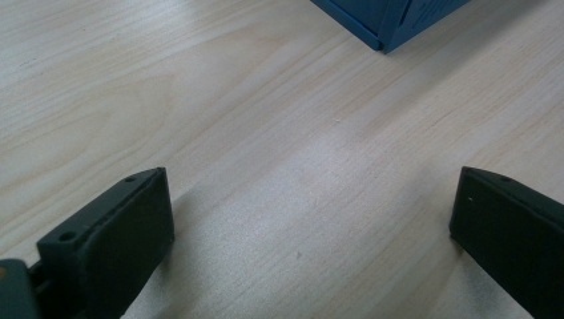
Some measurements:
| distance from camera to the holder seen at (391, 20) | 0.119 m |
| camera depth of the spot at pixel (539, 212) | 0.060 m |
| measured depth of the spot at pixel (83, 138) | 0.114 m |
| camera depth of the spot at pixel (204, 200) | 0.102 m |
